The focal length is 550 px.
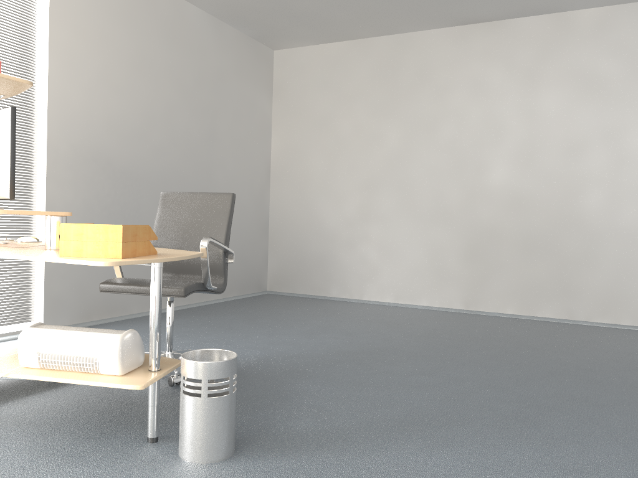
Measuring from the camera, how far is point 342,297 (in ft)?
21.0

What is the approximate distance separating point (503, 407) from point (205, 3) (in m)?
4.57

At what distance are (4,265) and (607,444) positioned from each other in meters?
3.81

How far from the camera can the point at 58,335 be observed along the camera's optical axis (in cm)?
209

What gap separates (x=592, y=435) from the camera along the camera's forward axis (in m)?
2.38

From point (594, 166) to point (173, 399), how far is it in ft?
14.5

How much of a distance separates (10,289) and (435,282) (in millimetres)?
3966

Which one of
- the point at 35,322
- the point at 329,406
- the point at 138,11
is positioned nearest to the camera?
the point at 329,406

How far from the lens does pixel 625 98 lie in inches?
200

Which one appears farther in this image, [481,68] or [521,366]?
[481,68]

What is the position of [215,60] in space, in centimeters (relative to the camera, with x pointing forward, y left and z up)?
(577, 108, 186)

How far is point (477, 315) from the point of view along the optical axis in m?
5.61

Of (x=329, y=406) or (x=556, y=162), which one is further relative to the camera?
(x=556, y=162)

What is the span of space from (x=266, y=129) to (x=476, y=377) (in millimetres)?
4352

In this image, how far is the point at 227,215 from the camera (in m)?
3.29

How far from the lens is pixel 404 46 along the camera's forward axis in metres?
6.04

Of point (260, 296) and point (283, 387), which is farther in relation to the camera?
point (260, 296)

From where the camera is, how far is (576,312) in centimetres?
529

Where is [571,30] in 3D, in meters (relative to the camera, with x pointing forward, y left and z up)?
(5.29, -2.41, 2.00)

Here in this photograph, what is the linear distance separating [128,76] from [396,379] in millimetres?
3403

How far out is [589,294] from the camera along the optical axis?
17.2ft

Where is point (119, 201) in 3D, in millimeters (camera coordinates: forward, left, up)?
(4689, 1695, 320)

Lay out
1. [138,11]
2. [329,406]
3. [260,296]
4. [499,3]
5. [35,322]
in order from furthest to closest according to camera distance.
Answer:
1. [260,296]
2. [499,3]
3. [138,11]
4. [35,322]
5. [329,406]
